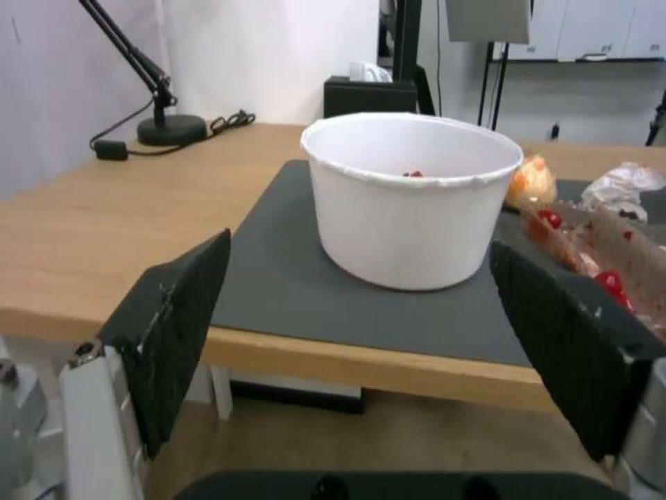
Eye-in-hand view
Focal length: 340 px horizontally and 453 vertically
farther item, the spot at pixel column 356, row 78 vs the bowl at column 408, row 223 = The spot at pixel column 356, row 78.
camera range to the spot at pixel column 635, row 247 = 354 millimetres.
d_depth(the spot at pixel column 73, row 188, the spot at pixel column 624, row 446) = 455 millimetres.
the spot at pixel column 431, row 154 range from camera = 449 millimetres.
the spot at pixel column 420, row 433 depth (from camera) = 1135 millimetres.
